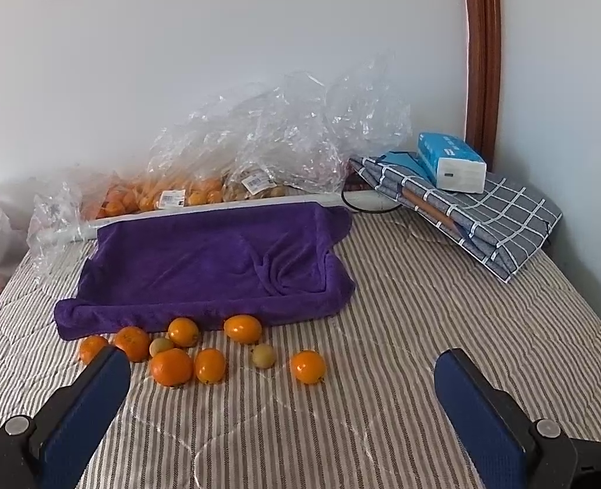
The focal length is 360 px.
How far from the surface at x=543, y=366 is the tissue pack at x=450, y=158?
[A] 343 millimetres [B] 665 millimetres
A
Compute the depth difference, the purple towel at x=212, y=264 minus the surface at x=543, y=366.
[A] 1190 millimetres [B] 180 millimetres [C] 338 millimetres [D] 634 millimetres
B
I'd like to know which is nearer the camera: the surface at x=138, y=296 or the oranges at x=171, y=366.
[A] the oranges at x=171, y=366 [B] the surface at x=138, y=296
A
Verify: the tissue pack at x=450, y=158 has smaller depth from the camera than the surface at x=541, y=287.
[A] No [B] Yes
A
How far is the oranges at x=171, y=366 located from the purple towel at x=212, y=264?
[A] 193 millimetres [B] 374 millimetres [C] 726 millimetres
A
I need to know if the surface at x=332, y=364 is closer than 200 millimetres to the camera.
[A] No [B] Yes
A
How far does the surface at x=401, y=217 lie from the point of view of this shot?
[A] 159 millimetres [B] 299 millimetres [C] 564 millimetres [D] 1064 millimetres
C
Find the distance between the surface at x=507, y=468 and the surface at x=541, y=287.
[A] 920 millimetres [B] 444 millimetres
B
